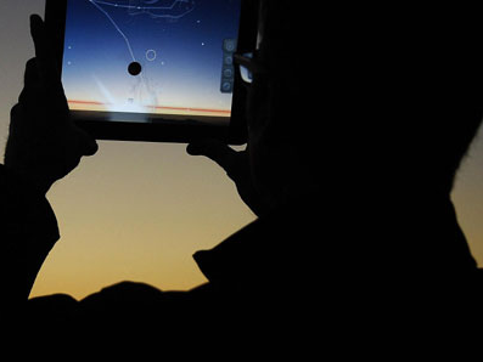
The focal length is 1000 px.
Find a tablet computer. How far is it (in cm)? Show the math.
Position in the image: (152, 47)
Opposite edges: (45, 11), (245, 91)
Size in pixels = √((245 − 45)² + (91 − 11)²) = 215 px
Actual size ≈ 24.2 cm
Distance = focal length × actual size ÷ size in pixels = 1000 × 24.2 ÷ 215 = 112.6 cm
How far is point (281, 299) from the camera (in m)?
0.69
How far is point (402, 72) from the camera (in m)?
0.74
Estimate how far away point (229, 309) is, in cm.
70.4
